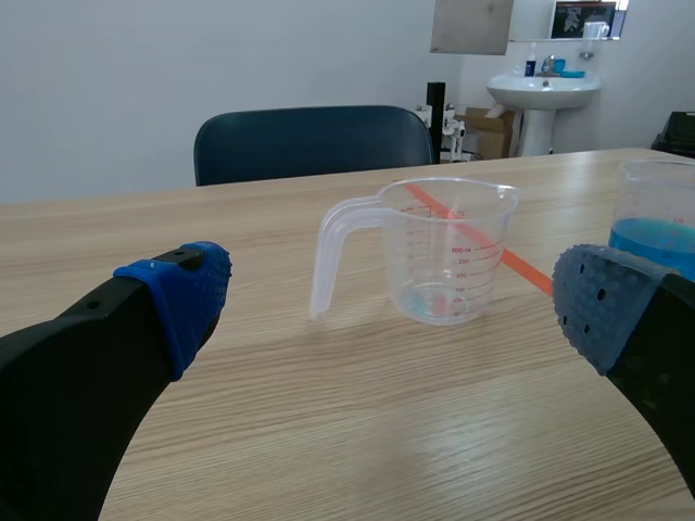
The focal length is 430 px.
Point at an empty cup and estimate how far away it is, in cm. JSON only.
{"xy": [445, 250], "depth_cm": 26.4}
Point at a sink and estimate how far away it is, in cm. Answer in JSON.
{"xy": [543, 81], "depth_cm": 224.4}
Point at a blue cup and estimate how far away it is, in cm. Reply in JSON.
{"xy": [657, 223], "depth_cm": 33.0}
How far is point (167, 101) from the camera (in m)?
1.335
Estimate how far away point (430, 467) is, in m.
0.200
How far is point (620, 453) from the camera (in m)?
0.205
